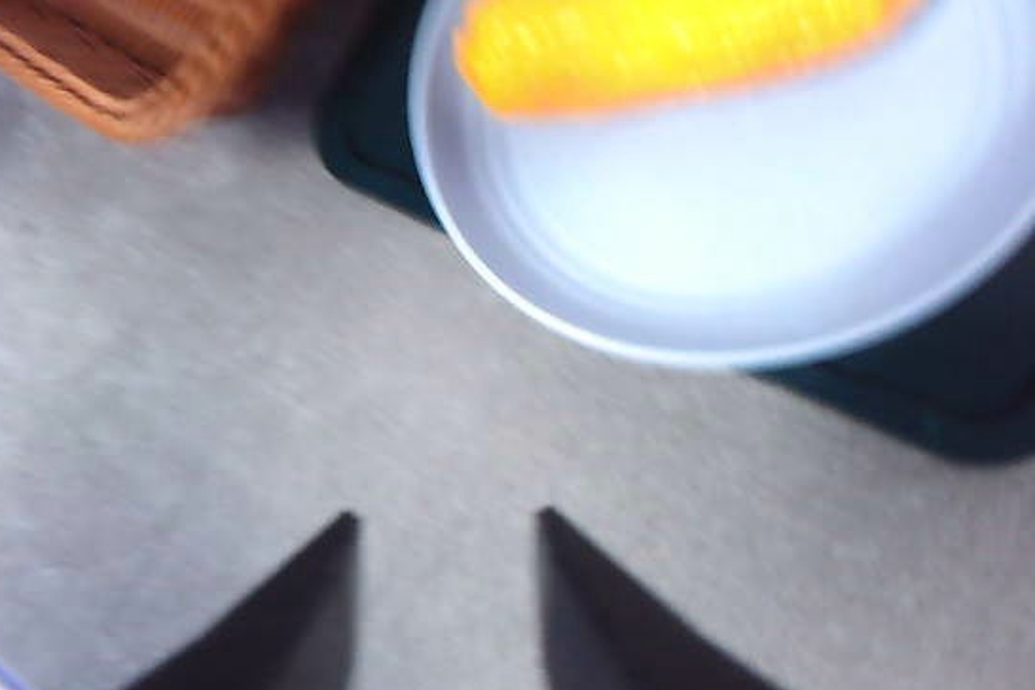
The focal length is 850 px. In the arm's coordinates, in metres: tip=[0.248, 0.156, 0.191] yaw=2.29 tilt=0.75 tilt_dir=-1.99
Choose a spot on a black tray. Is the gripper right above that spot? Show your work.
Black tray: at (948, 385)
Going straight down, the gripper lands at: (628, 566)
Offset right in the image ≈ 0.094 m
Offset up in the image ≈ 0.050 m
Image right, in the arm's axes = (cos(yaw), sin(yaw)) = (cos(2.29), sin(2.29)) = (-0.659, 0.752)
Image up, in the arm's axes = (-sin(yaw), cos(yaw)) = (-0.752, -0.659)
Move = offset right × image right + offset up × image up = 0.094 × (-0.659, 0.752) + 0.050 × (-0.752, -0.659) = (-0.100, 0.038) m
New position = tip + move = (0.248, 0.156) + (-0.100, 0.038) = (0.148, 0.194) m
Distance to move = √((-0.100)² + 0.038²) = 0.107 m
Lined up (within 0.02 m)? 0.107 ≥ 0.02, so no
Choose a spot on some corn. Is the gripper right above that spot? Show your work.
Corn: at (679, 21)
Going straight down, the gripper lands at: (628, 566)
Offset right in the image ≈ 0.031 m
Offset up in the image ≈ 0.156 m
Image right, in the arm's axes = (cos(yaw), sin(yaw)) = (cos(2.29), sin(2.29)) = (-0.659, 0.752)
Image up, in the arm's axes = (-sin(yaw), cos(yaw)) = (-0.752, -0.659)
Move = offset right × image right + offset up × image up = 0.031 × (-0.659, 0.752) + 0.156 × (-0.752, -0.659) = (-0.138, -0.079) m
New position = tip + move = (0.248, 0.156) + (-0.138, -0.079) = (0.110, 0.077) m
Distance to move = √((-0.138)² + (-0.079)²) = 0.159 m
Lined up (within 0.02 m)? 0.159 ≥ 0.02, so no
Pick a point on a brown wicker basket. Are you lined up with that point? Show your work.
Brown wicker basket: at (135, 0)
Going straight down, the gripper lands at: (628, 566)
Offset right in the image ≈ -0.194 m
Offset up in the image ≈ 0.237 m
Image right, in the arm's axes = (cos(yaw), sin(yaw)) = (cos(2.29), sin(2.29)) = (-0.659, 0.752)
Image up, in the arm's axes = (-sin(yaw), cos(yaw)) = (-0.752, -0.659)
Move = offset right × image right + offset up × image up = -0.194 × (-0.659, 0.752) + 0.237 × (-0.752, -0.659) = (-0.050, -0.302) m
New position = tip + move = (0.248, 0.156) + (-0.050, -0.302) = (0.198, -0.146) m
Distance to move = √((-0.050)² + (-0.302)²) = 0.306 m
Lined up (within 0.02 m)? 0.306 ≥ 0.02, so no
